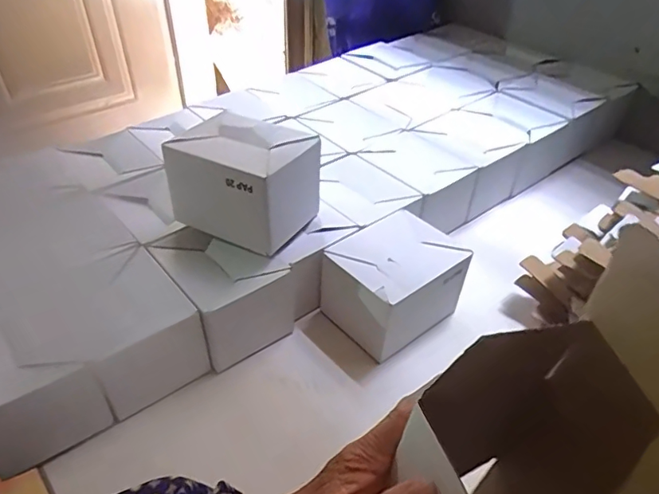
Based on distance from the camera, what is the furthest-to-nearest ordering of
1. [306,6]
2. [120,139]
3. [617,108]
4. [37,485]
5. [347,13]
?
[306,6], [347,13], [617,108], [120,139], [37,485]

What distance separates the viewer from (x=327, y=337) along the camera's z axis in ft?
1.688

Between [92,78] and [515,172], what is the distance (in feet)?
6.169

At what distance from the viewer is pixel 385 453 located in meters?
0.282

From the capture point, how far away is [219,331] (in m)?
0.449

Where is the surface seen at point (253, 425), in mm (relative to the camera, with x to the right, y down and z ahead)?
(-70, 164, 452)

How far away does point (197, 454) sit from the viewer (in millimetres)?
441

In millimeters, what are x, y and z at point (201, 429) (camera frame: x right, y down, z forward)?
(-117, 165, 443)

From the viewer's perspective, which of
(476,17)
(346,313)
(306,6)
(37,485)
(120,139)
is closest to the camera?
(37,485)

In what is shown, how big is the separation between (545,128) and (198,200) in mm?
475

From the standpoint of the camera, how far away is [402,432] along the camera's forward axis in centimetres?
27.7

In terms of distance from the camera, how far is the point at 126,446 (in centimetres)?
41.9

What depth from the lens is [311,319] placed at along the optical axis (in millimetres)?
529

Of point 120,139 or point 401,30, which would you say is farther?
point 401,30

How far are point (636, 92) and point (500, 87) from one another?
21.5 centimetres

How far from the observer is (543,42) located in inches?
35.46

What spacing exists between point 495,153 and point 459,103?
0.451ft

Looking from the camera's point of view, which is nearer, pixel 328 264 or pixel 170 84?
pixel 328 264

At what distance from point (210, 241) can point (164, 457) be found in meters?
0.207

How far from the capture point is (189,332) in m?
0.430

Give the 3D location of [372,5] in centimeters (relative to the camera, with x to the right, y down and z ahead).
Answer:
(7.5, -43.0, 94.7)

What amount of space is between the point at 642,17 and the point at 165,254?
76.7 centimetres
